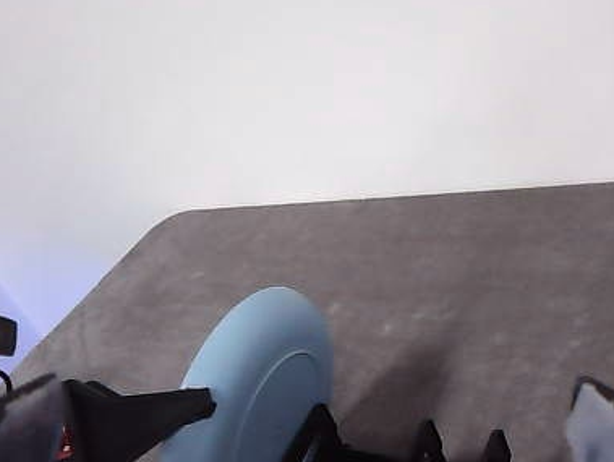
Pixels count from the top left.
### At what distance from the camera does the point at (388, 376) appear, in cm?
Its depth is about 65.3 centimetres.

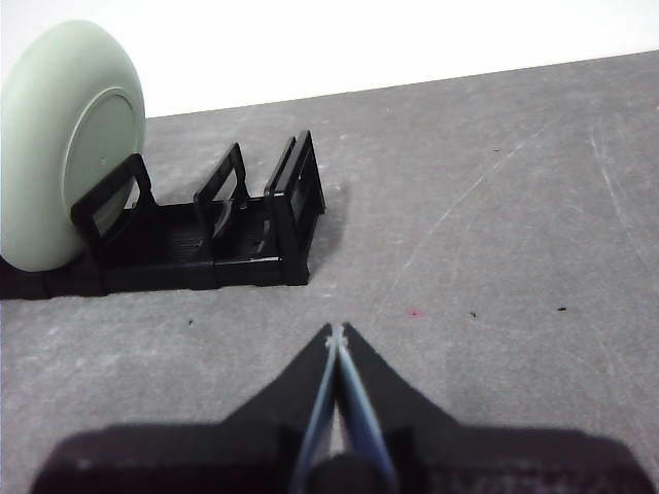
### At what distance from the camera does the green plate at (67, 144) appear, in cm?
Its depth is about 31.3 centimetres.

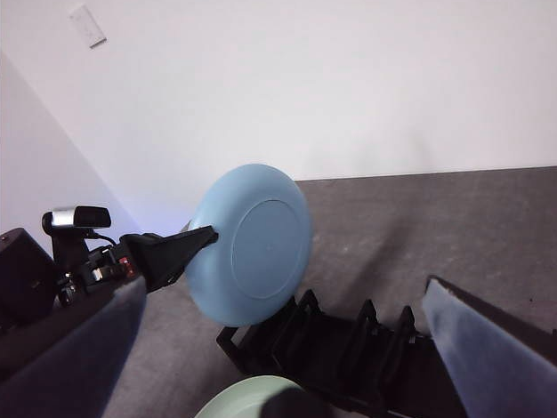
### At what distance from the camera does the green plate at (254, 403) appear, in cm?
Its depth is about 49.8 centimetres.

